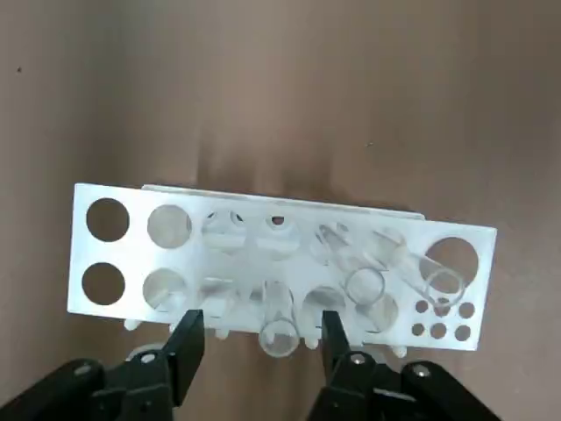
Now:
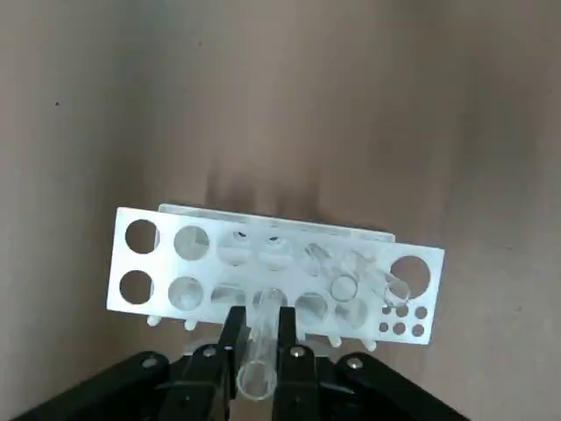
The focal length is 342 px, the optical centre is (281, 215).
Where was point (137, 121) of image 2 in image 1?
[114, 89]
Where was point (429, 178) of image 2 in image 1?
[464, 147]
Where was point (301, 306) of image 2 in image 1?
[312, 303]
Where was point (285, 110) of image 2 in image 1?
[288, 69]
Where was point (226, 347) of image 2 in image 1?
on the gripper
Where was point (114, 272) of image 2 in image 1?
[74, 265]
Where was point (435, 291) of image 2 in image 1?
[484, 283]
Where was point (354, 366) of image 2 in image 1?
on the gripper
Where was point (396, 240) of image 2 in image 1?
[425, 223]
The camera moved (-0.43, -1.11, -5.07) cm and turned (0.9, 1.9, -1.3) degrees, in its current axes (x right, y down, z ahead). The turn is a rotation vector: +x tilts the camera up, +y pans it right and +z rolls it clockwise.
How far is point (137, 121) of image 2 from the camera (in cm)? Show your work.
Same point in image 1: (114, 89)
Lens distortion: small
Corrected for the turn = (114, 89) rotated by (-0.9, -1.9, 1.3) degrees = (104, 89)
Shift in x = 104 - 137 = -33 px
Pixels from centre = 104 - 281 = -177 px
Depth = (focal length × move right - pixels from centre × move ahead) / shift = (342 × (-0.43) - (-177) × (-5.07)) / (-33) = (-147.06 - 897.39) / (-33) = -1044.45 / (-33) = 31.7 cm
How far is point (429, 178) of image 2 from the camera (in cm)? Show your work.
Same point in image 1: (464, 147)
Lens distortion: small
Corrected for the turn = (464, 147) rotated by (-0.9, -1.9, 1.3) degrees = (451, 158)
Shift in x = 451 - 429 = 22 px
Pixels from centre = 451 - 281 = 170 px
Depth = (focal length × move right - pixels from centre × move ahead) / shift = (342 × (-0.43) - 170 × (-5.07)) / 22 = (-147.06 - (-861.9)) / 22 = 714.84 / 22 = 32.5 cm
